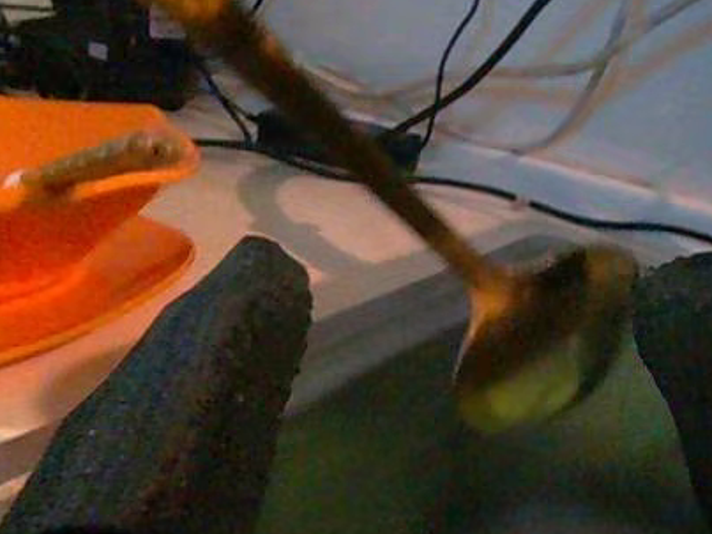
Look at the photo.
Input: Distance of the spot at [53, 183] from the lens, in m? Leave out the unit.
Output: 0.233
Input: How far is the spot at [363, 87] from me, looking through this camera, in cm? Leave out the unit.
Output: 59.7
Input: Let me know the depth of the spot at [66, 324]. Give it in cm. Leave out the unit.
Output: 27.8
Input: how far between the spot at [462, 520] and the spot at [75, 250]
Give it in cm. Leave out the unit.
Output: 23.6
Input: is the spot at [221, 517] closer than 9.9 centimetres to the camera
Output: Yes
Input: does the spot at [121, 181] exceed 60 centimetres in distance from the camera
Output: No
